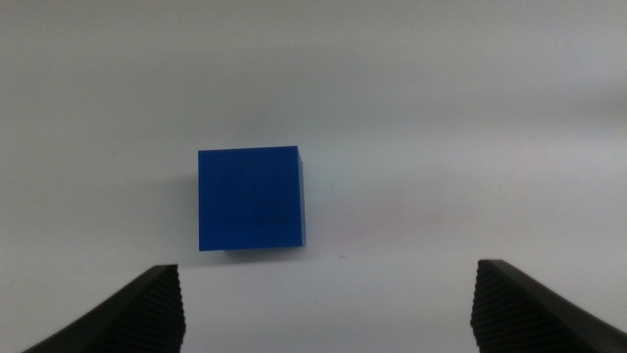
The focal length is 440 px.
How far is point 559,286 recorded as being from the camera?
26.2 cm

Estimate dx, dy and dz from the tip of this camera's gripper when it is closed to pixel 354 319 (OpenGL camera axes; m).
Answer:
(0.020, -0.050, -0.140)

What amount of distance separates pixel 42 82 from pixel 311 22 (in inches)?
6.89

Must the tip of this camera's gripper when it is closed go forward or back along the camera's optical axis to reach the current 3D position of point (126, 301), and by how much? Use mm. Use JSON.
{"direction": "back", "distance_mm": 25}

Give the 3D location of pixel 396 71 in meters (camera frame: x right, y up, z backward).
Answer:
(0.058, 0.069, -0.287)

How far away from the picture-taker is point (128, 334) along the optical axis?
9.0 cm

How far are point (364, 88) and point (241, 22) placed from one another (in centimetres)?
9.2

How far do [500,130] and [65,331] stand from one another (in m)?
0.264

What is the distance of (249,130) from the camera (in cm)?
27.8

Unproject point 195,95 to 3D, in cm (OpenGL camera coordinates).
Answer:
(-7.1, 5.3, -28.1)

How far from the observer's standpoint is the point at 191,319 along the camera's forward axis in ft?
0.844

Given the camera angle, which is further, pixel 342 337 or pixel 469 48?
pixel 469 48

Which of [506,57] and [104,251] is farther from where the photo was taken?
[506,57]

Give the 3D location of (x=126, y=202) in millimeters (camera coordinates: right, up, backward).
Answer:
(-109, -14, -268)

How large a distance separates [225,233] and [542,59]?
23.2 cm

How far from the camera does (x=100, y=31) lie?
28.8 centimetres

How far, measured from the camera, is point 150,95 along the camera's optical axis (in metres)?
0.281

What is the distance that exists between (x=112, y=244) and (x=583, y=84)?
311 millimetres

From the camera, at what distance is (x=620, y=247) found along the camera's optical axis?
266mm

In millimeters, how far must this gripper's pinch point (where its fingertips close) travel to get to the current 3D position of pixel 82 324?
60

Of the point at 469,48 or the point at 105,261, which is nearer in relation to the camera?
the point at 105,261

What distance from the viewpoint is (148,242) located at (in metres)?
0.264

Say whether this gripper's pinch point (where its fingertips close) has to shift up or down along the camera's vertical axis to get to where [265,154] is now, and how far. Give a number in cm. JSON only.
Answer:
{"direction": "up", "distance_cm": 4.4}

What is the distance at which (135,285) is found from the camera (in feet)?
0.334

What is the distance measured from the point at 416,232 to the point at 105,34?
23.4 centimetres
